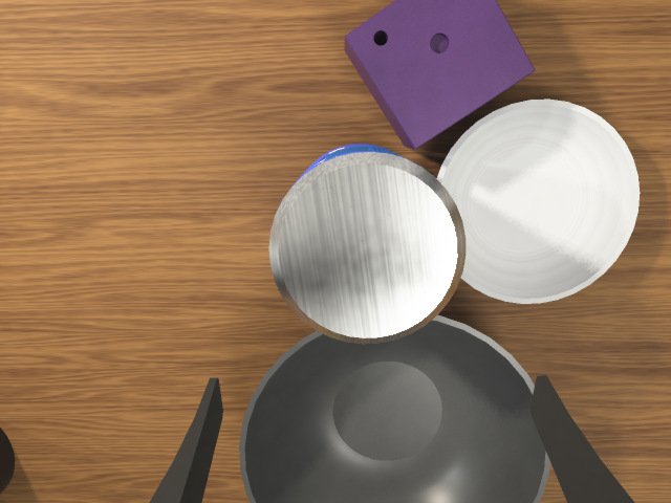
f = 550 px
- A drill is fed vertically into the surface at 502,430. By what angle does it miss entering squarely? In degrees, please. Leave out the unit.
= 53
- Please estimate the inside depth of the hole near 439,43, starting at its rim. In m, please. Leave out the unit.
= 0.004
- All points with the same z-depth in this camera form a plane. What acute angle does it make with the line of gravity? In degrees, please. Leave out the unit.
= 77
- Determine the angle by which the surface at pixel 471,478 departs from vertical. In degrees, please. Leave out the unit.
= 45
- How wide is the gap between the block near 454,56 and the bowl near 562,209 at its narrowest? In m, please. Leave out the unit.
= 0.008
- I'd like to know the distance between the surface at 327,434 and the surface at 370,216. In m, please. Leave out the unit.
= 0.185
